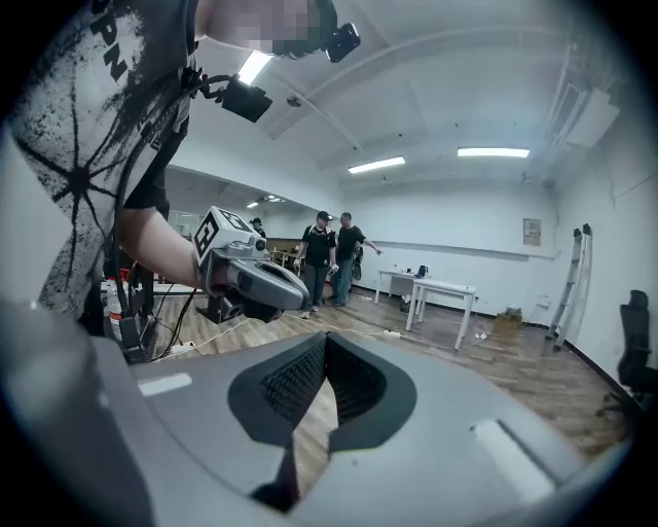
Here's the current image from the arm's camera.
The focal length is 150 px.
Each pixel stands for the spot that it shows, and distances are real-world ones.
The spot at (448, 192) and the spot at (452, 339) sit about 3.2 metres from each other.
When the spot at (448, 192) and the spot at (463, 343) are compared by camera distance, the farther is the spot at (448, 192).
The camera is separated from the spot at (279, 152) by 3.0 metres.
